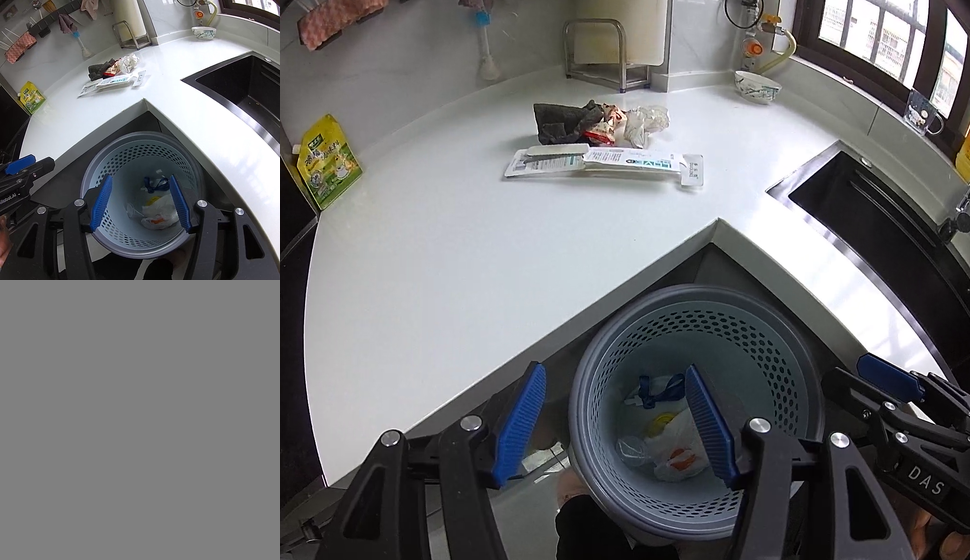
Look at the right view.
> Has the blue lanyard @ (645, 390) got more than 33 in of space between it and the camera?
Nope
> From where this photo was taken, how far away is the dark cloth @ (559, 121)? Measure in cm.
32.8 cm
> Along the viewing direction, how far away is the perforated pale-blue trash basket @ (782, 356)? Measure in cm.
30.0 cm
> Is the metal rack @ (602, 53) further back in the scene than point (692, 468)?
Yep
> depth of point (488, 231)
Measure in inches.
10.6 in
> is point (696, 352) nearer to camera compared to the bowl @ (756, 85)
Yep
